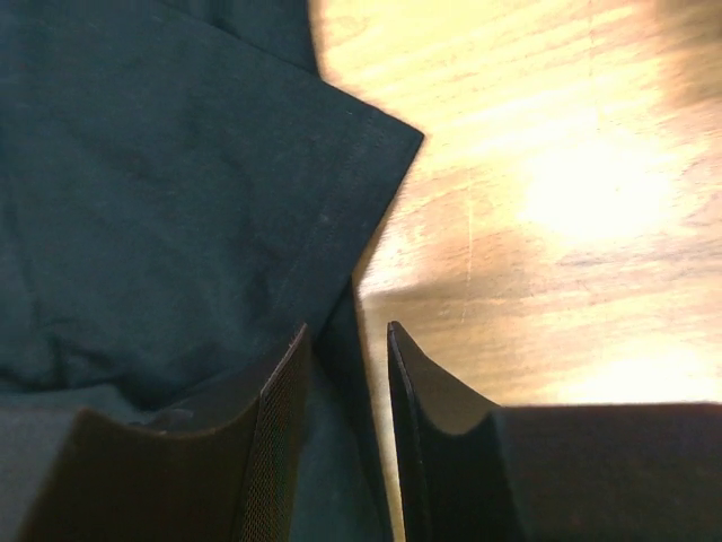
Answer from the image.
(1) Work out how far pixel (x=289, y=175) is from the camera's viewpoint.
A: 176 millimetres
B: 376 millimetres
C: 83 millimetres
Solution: A: 176 millimetres
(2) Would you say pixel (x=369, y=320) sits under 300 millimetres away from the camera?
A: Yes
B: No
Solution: A: Yes
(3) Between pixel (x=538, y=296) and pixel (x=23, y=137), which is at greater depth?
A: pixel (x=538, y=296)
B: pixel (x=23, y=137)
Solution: B: pixel (x=23, y=137)
